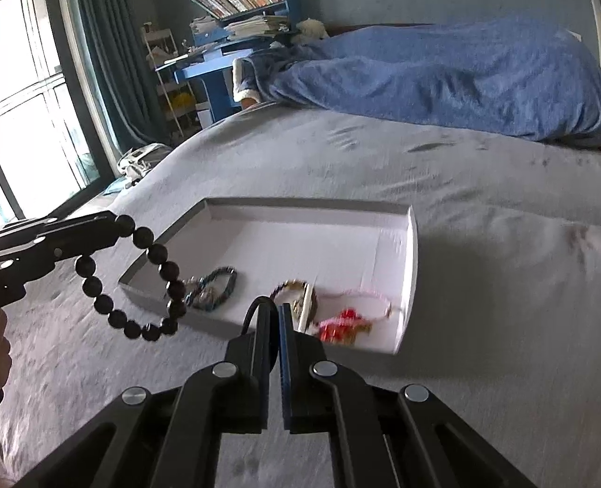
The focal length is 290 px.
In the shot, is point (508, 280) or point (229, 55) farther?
point (229, 55)

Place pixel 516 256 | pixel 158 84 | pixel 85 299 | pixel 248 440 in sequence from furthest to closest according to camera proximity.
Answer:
pixel 158 84 → pixel 85 299 → pixel 516 256 → pixel 248 440

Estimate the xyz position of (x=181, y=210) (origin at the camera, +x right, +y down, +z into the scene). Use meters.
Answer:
(-0.205, -0.058, 0.468)

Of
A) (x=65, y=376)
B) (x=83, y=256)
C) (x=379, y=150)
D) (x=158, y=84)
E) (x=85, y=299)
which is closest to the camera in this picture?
(x=83, y=256)

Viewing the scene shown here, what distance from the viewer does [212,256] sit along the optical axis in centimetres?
35.0

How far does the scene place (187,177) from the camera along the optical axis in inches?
23.38

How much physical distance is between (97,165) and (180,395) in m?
2.33

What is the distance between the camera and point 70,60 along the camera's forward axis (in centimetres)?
124.6

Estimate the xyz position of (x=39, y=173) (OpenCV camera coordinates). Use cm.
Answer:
(-181.3, -50.4, 135.4)

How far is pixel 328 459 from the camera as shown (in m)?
0.15

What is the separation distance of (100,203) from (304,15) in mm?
1778

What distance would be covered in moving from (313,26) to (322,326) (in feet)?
5.54

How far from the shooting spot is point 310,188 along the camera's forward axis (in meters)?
0.47

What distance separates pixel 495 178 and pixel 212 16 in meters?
1.89

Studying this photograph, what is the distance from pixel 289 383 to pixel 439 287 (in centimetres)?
23.0

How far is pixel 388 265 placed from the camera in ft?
0.95

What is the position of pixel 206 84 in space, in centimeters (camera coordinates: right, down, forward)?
(-62.5, -111.5, 170.1)

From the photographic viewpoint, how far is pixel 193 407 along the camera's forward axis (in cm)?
6.0

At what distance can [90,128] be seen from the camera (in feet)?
5.20

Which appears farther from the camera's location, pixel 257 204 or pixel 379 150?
pixel 379 150

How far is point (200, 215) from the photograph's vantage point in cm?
40.5

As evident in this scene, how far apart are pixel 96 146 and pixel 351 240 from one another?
219.7cm

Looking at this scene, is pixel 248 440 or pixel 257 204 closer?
pixel 248 440
